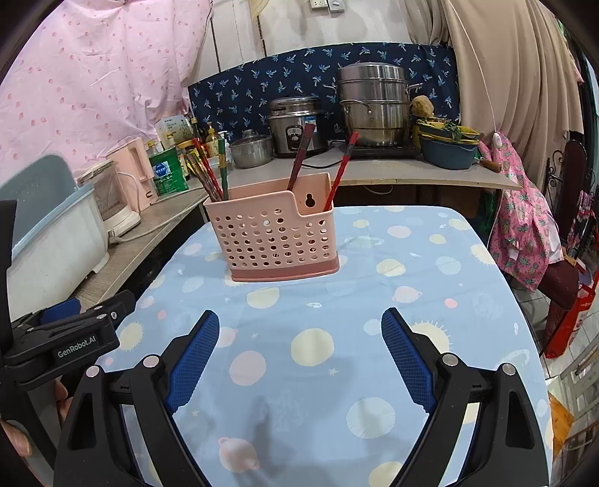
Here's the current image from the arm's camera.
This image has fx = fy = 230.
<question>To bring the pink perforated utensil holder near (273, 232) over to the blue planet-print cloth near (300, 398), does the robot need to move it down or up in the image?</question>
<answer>Down.</answer>
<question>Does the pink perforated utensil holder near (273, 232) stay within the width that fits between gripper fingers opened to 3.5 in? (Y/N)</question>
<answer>N.</answer>
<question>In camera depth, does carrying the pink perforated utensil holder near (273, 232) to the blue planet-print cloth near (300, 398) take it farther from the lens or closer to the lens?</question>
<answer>Closer.</answer>
